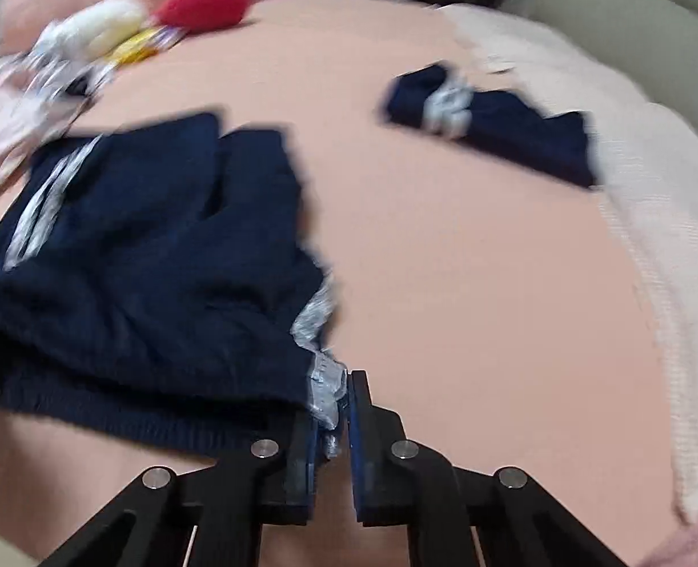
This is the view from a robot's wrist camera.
Between pixel <366, 240> and pixel <110, 96>, the one closer to the camera is pixel <366, 240>.
Between pixel <377, 56> and pixel <597, 121>, the one lying at greater depth is pixel <377, 56>.
In this photo, of pixel <251, 425> and pixel <610, 411>, the more distant one is pixel <610, 411>.
Pixel <469, 319> appears at a camera distance of 7 inches.
A string stretched from pixel <469, 319> to pixel <377, 56> would measure 17 inches.
The distance separating pixel <366, 240> and pixel <110, 96> is roughly 16 inches.
